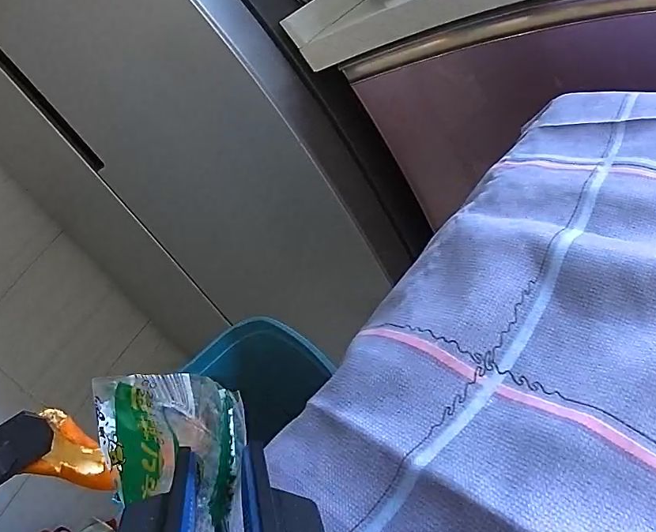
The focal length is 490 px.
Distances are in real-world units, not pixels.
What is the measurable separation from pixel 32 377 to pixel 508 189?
1321mm

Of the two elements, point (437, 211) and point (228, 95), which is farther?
point (437, 211)

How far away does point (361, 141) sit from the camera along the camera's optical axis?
70.8 centimetres

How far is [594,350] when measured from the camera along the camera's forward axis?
0.173m

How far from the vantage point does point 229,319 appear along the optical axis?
3.686ft

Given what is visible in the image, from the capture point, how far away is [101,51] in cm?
63.6

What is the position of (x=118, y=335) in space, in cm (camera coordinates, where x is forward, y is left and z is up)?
(134.8, 62.6, -20.1)

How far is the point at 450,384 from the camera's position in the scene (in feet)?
0.651

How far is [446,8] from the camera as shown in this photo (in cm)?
48.8

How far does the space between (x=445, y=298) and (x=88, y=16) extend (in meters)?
0.655

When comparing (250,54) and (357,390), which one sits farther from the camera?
(250,54)

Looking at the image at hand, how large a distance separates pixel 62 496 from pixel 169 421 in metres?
1.435

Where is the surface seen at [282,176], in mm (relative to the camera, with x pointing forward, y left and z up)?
(688, 62, 129)

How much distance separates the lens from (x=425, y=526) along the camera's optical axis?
5.96 inches

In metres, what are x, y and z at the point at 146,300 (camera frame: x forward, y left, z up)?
(1.312, 0.514, -0.093)

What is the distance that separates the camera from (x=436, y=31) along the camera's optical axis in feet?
1.709

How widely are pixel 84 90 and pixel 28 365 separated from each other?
833 millimetres

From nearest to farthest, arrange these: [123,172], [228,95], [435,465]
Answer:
[435,465], [228,95], [123,172]

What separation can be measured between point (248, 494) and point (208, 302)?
3.470 feet

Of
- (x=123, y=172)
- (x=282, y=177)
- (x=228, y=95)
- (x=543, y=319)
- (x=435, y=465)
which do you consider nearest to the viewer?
(x=435, y=465)

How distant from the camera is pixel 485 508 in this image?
0.470 ft

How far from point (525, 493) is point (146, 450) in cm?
12.4

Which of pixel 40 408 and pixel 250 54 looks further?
pixel 40 408
